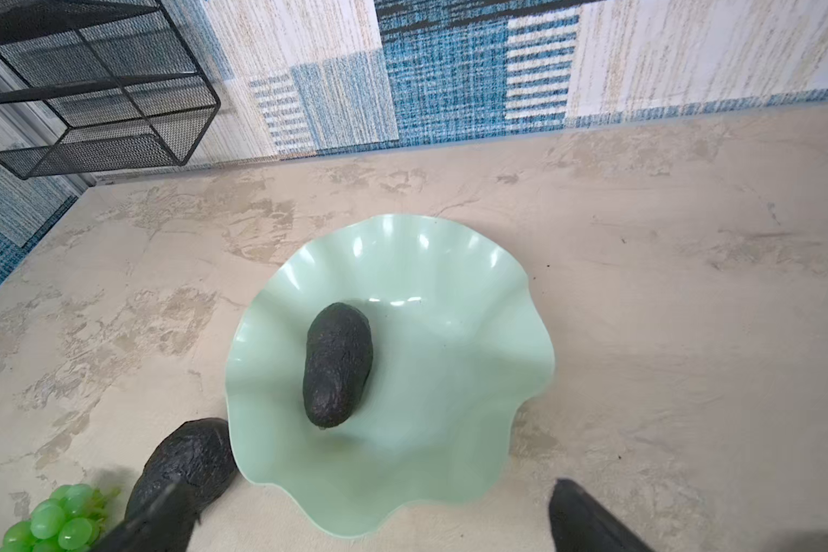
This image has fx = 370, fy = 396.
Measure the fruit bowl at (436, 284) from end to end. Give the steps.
True size ≈ 21.5 cm
Endpoints: (228, 420), (541, 320)
Apparent size = √((541 - 228)² + (420 - 320)²) = 329 px
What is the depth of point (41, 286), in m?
0.525
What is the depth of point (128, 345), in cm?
40.9
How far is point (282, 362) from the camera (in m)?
0.295
